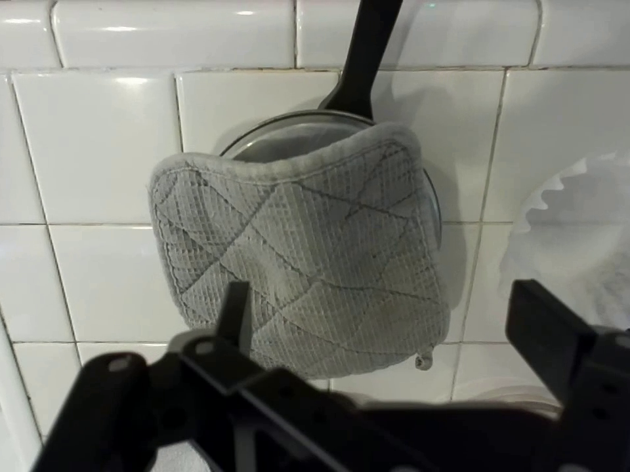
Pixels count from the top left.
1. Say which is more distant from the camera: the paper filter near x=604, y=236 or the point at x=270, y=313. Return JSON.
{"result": "paper filter near x=604, y=236"}
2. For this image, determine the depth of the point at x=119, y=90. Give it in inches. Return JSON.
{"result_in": 12.6}
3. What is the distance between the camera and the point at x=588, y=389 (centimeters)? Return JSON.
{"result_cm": 9.3}
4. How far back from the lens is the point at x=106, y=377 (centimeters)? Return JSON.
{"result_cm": 10.0}
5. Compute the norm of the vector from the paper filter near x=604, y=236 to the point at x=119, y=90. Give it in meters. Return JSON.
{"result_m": 0.367}
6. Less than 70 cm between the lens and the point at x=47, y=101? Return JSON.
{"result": true}
